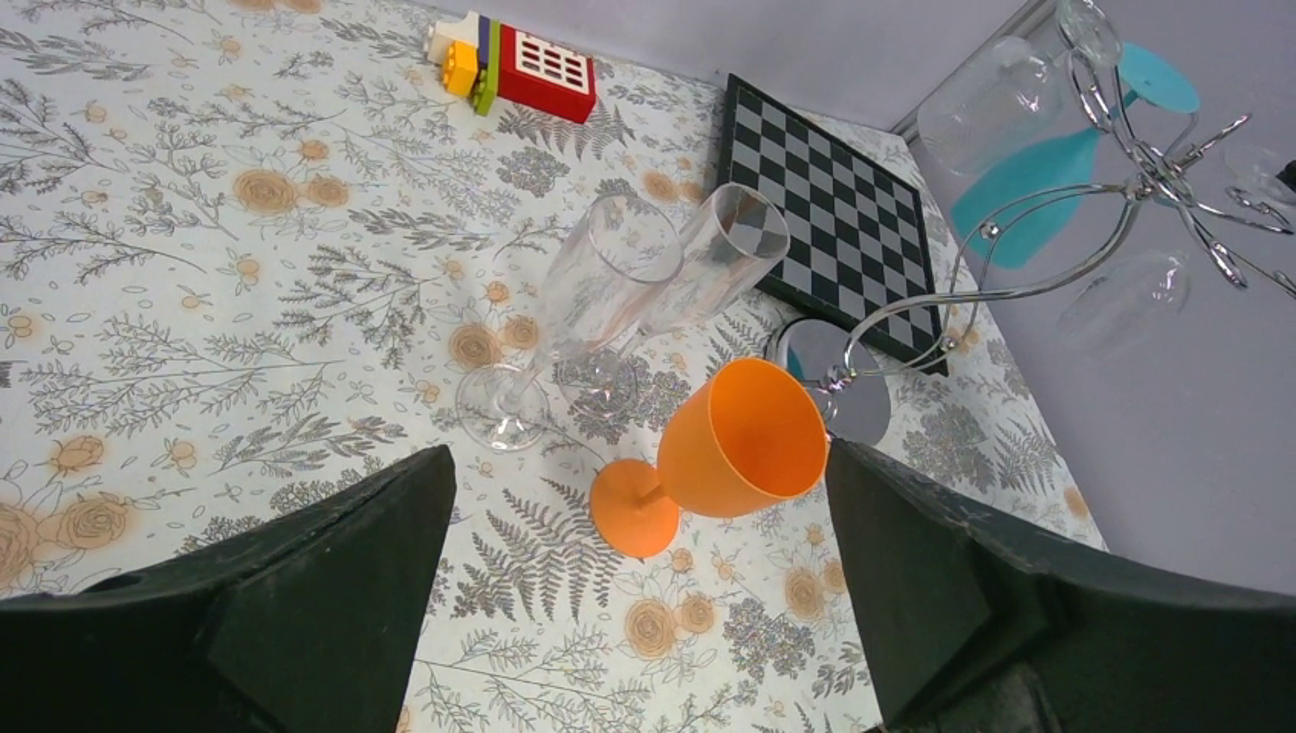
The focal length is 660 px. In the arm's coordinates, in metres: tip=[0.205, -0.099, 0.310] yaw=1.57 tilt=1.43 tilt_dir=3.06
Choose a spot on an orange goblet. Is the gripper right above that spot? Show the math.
Orange goblet: at (745, 439)
Where the gripper would land: (400, 640)
Error right in the image ~ 0.170 m
Error up in the image ~ 0.118 m
Image right, in the arm's axes = (cos(yaw), sin(yaw)) = (cos(1.57), sin(1.57)) = (0.001, 1.000)
Image up, in the arm's axes = (-sin(yaw), cos(yaw)) = (-1.000, 0.001)
Move = error right * image right + error up * image up = 0.170 * (0.001, 1.000) + 0.118 * (-1.000, 0.001) = (-0.118, 0.170) m
Goal = tip + move = (0.205, -0.099) + (-0.118, 0.170) = (0.087, 0.071) m
Length of the move = sqrt((-0.118)**2 + 0.170**2) = 0.207 m
Lined up (within 0.02 m)? 0.207 >= 0.02, so no
